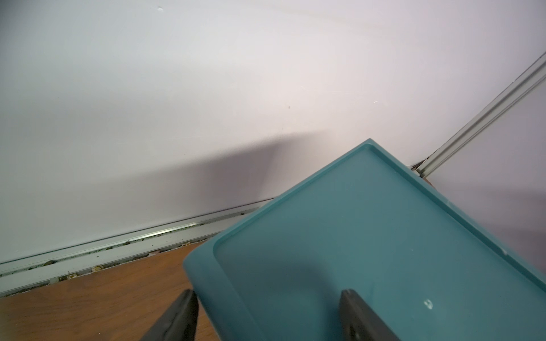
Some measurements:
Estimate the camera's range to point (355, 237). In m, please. ~0.122 m
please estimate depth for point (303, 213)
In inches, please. ~4.8 in
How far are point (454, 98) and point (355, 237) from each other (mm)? ~412 mm
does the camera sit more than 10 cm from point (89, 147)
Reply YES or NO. YES
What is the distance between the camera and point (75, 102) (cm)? ~15.0 cm
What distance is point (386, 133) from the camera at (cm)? ~36.5 cm
